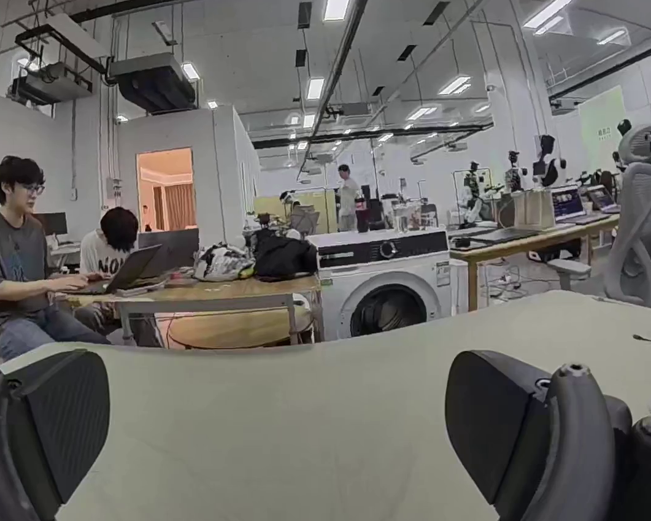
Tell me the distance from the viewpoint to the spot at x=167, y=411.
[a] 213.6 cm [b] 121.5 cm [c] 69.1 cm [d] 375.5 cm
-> c
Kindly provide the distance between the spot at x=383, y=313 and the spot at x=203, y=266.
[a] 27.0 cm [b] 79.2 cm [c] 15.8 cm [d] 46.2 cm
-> b
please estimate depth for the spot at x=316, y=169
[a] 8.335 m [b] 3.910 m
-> a
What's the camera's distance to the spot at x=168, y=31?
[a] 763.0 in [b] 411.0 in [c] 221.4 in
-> c
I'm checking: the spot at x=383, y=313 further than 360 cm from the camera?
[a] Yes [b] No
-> b
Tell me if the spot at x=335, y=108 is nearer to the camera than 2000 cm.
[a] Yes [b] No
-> a
